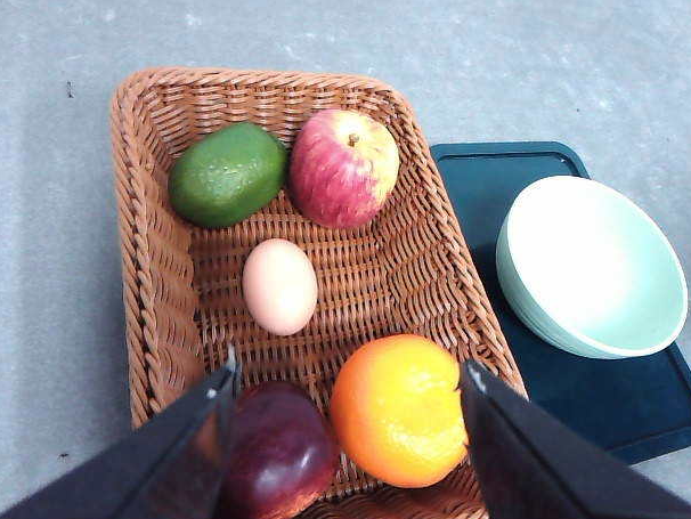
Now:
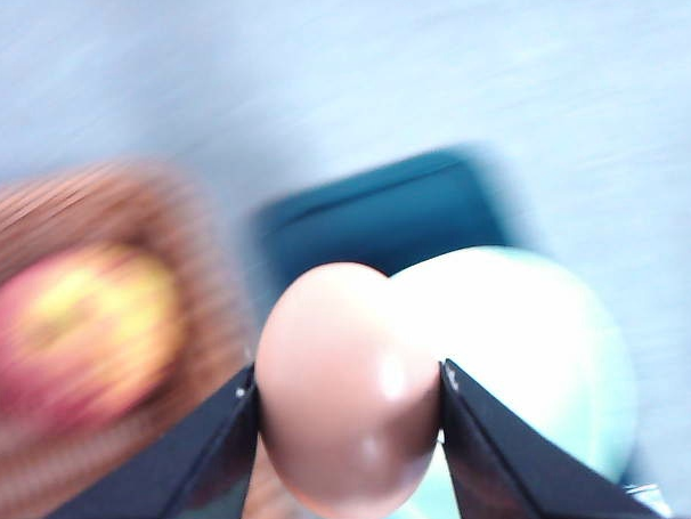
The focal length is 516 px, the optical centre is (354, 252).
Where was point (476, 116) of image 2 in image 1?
[582, 130]
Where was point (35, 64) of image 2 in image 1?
[301, 31]
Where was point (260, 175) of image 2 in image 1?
[439, 128]
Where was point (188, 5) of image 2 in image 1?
[396, 22]
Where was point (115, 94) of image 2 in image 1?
[349, 60]
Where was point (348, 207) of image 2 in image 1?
[496, 160]
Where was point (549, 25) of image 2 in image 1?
[632, 89]
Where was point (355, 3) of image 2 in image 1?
[502, 46]
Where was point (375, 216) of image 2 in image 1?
[515, 170]
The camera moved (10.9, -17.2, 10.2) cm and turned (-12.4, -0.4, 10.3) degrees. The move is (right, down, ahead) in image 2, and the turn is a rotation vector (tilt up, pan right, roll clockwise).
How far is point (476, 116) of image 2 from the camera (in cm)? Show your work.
Match in image 1: (582, 130)
Lens distortion: small
Corrected for the turn = (582, 130) rotated by (12.4, 0.4, -10.3) degrees = (568, -41)
Shift in y = -41 - 116 = -157 px
Pixels from centre = -41 - 252 = -293 px
Depth = (focal length * move down - pixels from centre * move ahead) / shift = (516 * (-17.2) - (-293) * 10.2) / (-157) = (-8875.2 - (-2988.6)) / (-157) = -5886.6 / (-157) = 37.5 cm
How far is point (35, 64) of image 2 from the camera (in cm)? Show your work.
Match in image 1: (301, 31)
Lens distortion: small
Corrected for the turn = (301, 31) rotated by (12.4, 0.4, -10.3) degrees = (244, -101)
Shift in x = 244 - 35 = 209 px
Pixels from centre = 244 - 354 = -110 px
Depth = (focal length * move right - pixels from centre * move ahead) / shift = (516 * 10.9 - (-110) * 10.2) / 209 = (5624.4 - (-1122)) / 209 = 6746.4 / 209 = 32.3 cm
